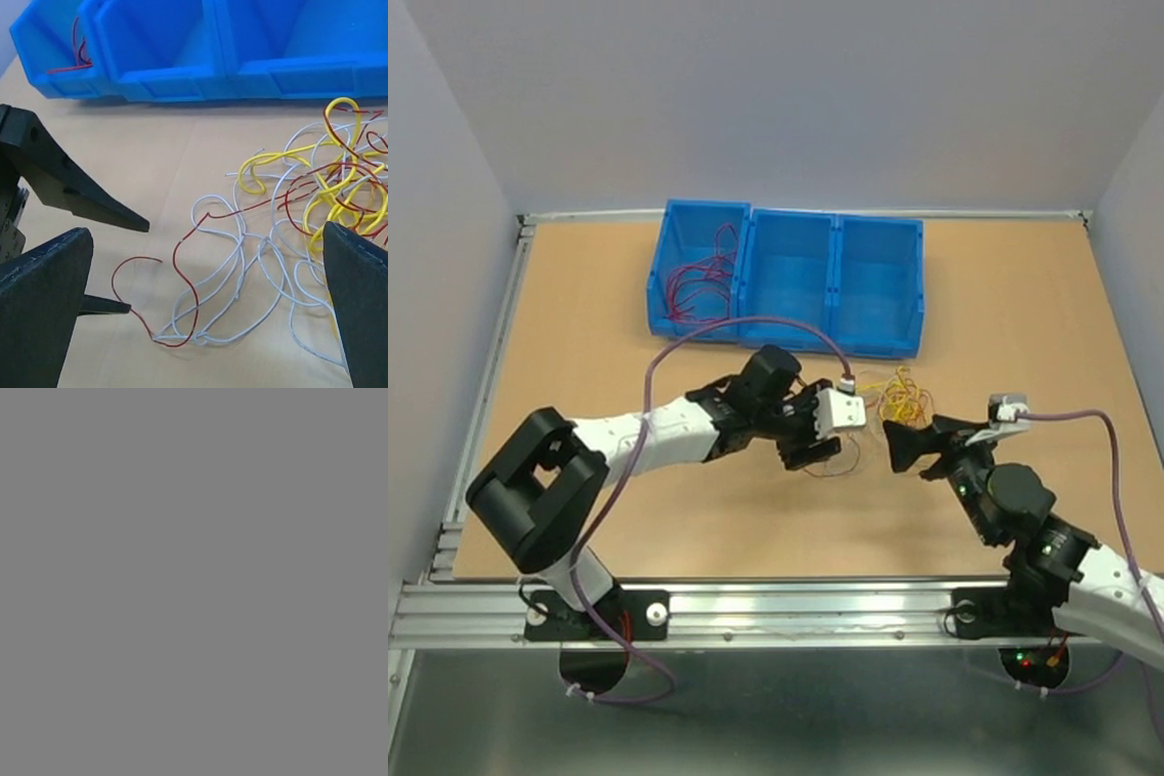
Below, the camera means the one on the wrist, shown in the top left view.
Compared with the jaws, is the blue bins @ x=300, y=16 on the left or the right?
right

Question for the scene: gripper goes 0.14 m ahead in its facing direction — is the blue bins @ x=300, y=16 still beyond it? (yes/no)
yes

